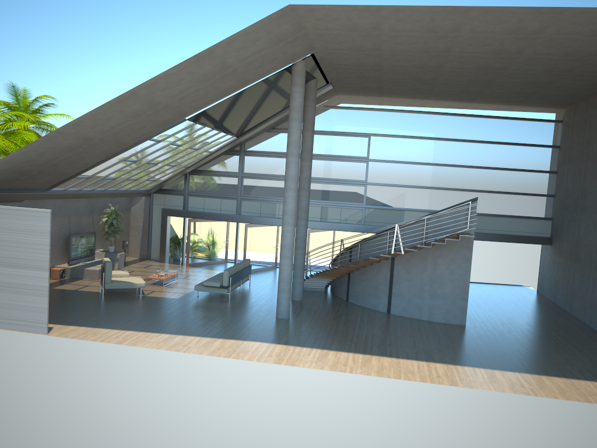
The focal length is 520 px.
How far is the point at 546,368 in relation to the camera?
448 inches

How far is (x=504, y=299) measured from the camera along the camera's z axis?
18755 millimetres

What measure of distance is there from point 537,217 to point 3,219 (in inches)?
701

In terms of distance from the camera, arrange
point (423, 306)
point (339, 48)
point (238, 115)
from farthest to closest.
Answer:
point (238, 115) → point (423, 306) → point (339, 48)

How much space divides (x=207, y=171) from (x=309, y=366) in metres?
12.4

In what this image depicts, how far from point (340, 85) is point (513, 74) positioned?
18.5 ft

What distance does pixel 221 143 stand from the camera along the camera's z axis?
18.7 m

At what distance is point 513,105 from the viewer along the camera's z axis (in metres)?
19.4

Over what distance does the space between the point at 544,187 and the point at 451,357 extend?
11.0 m

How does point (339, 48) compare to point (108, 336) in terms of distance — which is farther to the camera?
point (339, 48)

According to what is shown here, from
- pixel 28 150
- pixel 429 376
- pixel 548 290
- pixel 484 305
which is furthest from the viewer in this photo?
pixel 548 290

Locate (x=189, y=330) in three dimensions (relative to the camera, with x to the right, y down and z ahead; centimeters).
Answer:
(-261, 256, 1243)

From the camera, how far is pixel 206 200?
2118cm

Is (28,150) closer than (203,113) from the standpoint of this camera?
Yes

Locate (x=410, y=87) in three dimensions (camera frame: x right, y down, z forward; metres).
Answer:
(3.71, -4.55, 17.20)

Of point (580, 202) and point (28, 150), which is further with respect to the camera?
point (580, 202)

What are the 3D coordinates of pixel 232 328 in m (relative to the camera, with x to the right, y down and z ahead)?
(-1.63, 2.59, 12.87)

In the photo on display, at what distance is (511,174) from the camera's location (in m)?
19.8

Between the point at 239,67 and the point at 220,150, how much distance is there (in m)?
7.59

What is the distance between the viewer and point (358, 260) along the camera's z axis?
48.2 ft

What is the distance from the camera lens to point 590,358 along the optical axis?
12.3 meters

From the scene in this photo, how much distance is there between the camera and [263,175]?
20.4 metres

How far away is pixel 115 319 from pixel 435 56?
34.2ft
